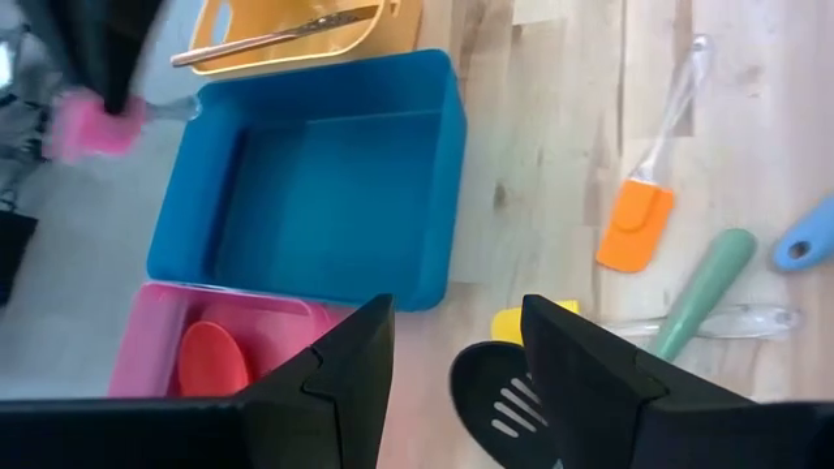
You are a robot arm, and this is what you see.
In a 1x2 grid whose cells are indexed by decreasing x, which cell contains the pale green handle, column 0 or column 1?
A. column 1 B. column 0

B

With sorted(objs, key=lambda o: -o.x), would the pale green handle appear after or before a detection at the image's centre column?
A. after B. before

B

